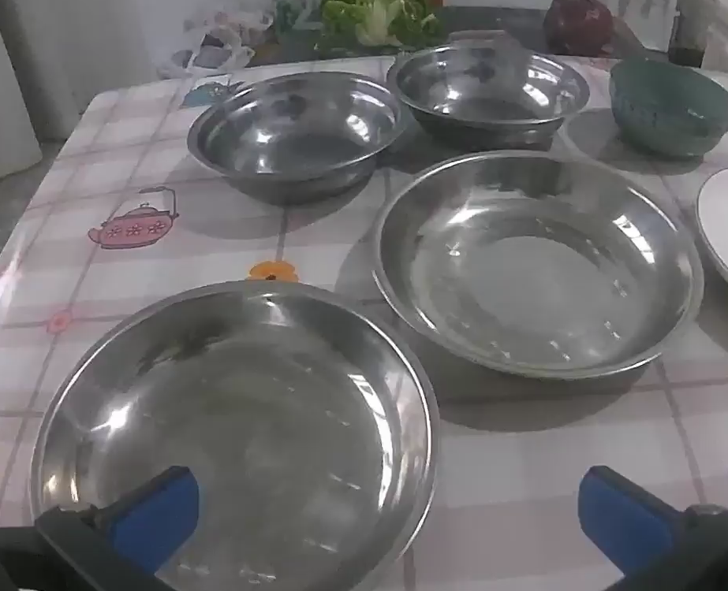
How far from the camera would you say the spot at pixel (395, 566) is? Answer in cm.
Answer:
roughly 24.1 cm
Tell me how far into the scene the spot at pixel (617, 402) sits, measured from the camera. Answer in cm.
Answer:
roughly 29.2 cm
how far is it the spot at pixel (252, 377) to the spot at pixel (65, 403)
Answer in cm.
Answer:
roughly 10.2 cm
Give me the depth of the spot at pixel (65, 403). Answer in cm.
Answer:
roughly 27.3 cm
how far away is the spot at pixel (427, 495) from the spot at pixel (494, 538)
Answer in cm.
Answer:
roughly 4.2 cm
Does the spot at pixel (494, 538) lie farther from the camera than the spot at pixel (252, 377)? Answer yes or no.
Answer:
no
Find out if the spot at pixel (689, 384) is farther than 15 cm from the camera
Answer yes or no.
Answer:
yes
